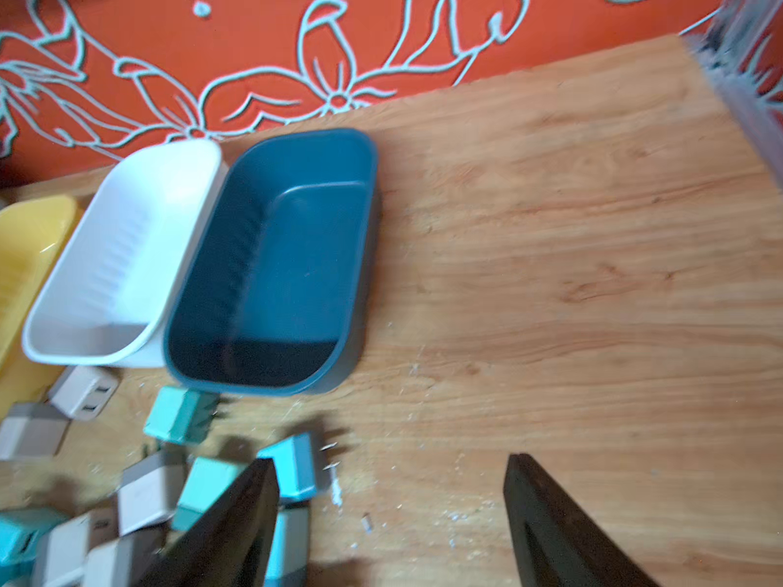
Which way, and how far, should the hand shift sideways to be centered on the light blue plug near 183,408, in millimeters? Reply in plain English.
The left-right offset of the light blue plug near 183,408 with respect to the end effector is 180 mm left.
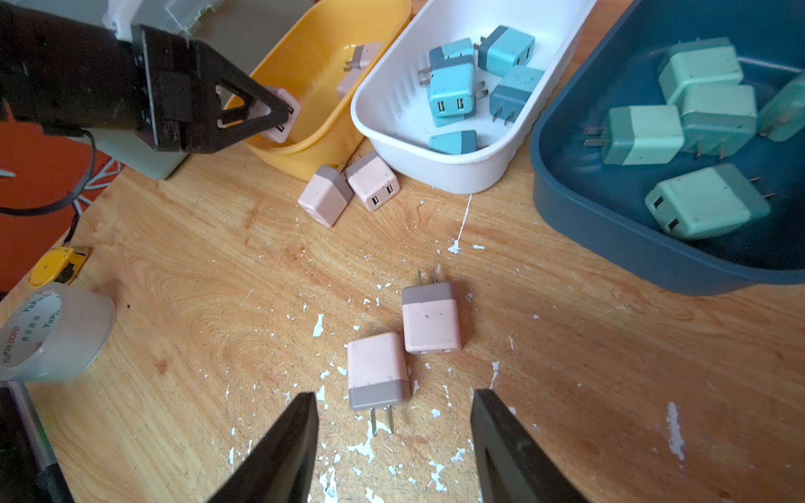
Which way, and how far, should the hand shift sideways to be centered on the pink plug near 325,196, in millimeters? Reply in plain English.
The left-right offset of the pink plug near 325,196 with respect to the end effector is 69 mm left.
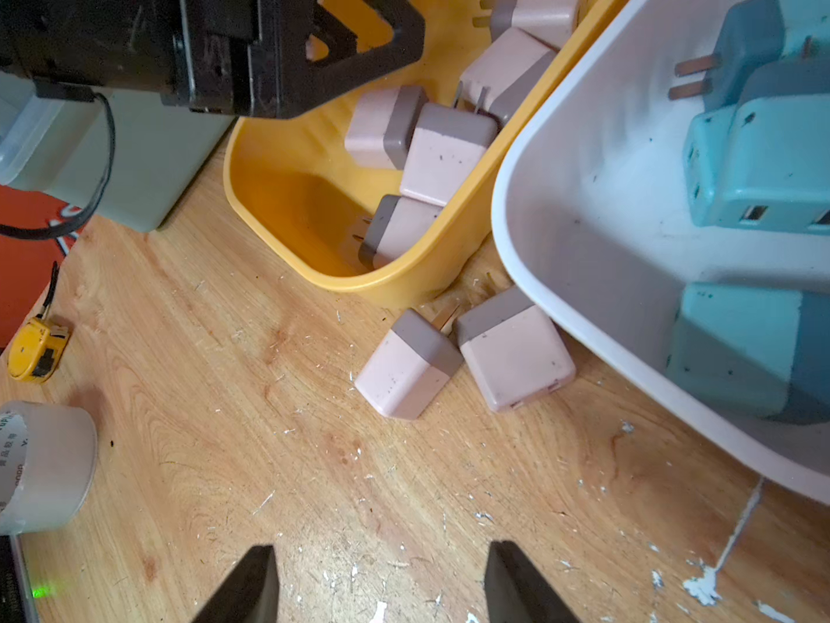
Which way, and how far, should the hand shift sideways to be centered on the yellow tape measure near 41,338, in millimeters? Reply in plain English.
The left-right offset of the yellow tape measure near 41,338 with respect to the end effector is 332 mm left.
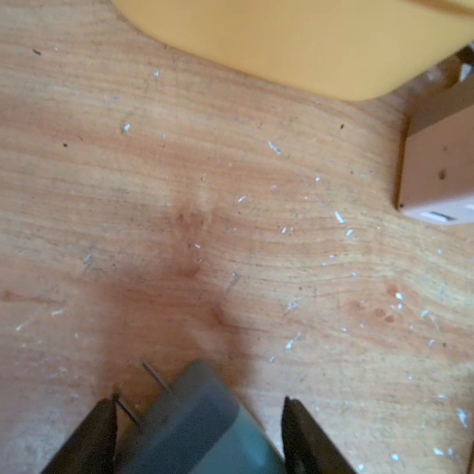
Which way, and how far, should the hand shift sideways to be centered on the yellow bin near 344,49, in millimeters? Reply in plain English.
The left-right offset of the yellow bin near 344,49 with respect to the end effector is 45 mm right.
